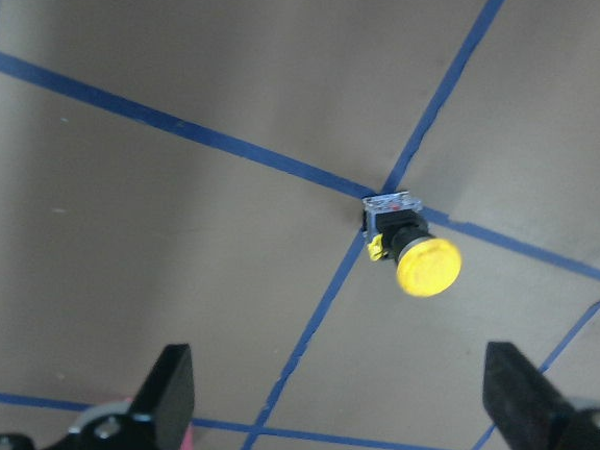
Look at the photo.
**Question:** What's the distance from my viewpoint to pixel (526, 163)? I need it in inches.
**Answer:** around 13.4 in

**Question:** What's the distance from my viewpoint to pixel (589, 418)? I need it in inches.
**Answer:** around 3.9 in

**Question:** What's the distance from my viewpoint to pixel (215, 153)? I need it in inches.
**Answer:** around 11.5 in

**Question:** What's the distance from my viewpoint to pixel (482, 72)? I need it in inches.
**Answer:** around 11.8 in

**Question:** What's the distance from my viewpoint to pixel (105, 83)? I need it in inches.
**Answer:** around 10.3 in

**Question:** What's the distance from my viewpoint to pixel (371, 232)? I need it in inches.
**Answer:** around 12.3 in

